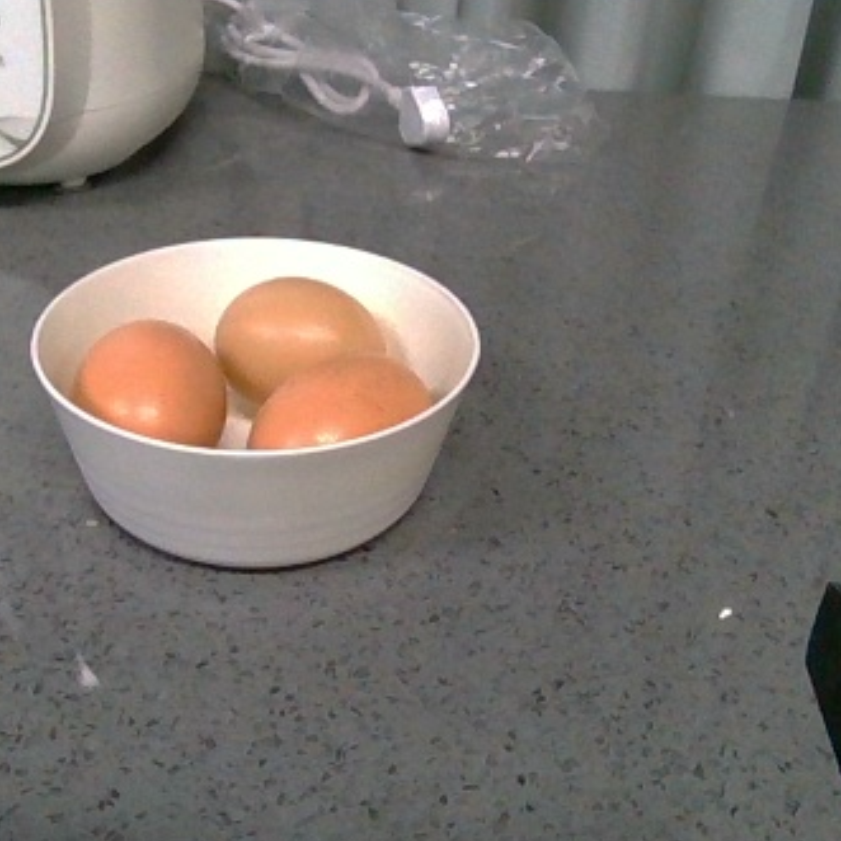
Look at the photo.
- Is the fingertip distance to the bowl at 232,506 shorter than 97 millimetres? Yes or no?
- No.
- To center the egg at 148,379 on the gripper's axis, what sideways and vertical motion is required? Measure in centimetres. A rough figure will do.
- 5 centimetres left and 6 centimetres down.
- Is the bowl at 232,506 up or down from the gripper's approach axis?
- Down.
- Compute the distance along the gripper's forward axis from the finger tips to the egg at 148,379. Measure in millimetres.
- About 152 millimetres.
